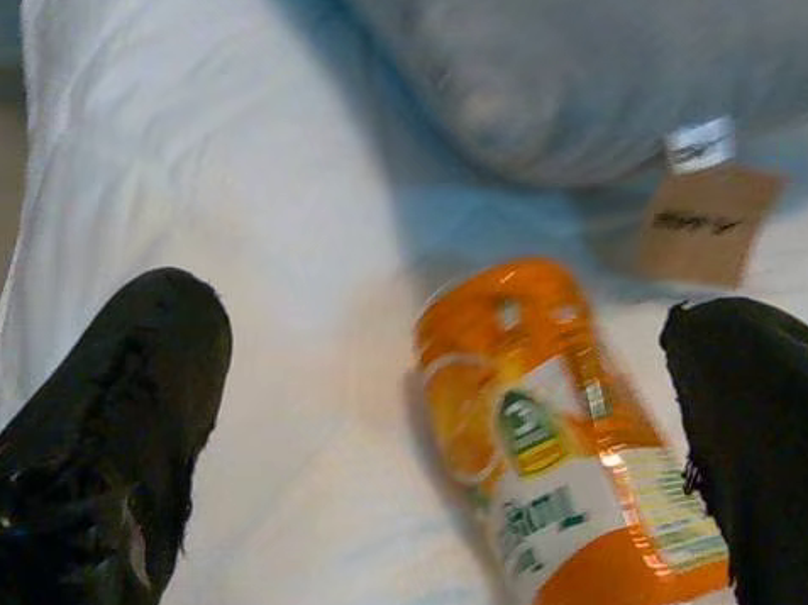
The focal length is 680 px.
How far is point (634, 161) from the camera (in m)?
0.251
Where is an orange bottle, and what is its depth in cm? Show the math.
Location: (566, 451)
Edge pixels: (487, 539), (670, 451)
Apparent size = √((670 − 487)² + (539 − 451)²) = 203 px
Real size ≈ 5.3 cm
Depth = focal length × real size / apparent size = 680 × 5.3 / 203 = 17.8 cm
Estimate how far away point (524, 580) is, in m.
0.171
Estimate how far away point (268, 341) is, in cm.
24.2
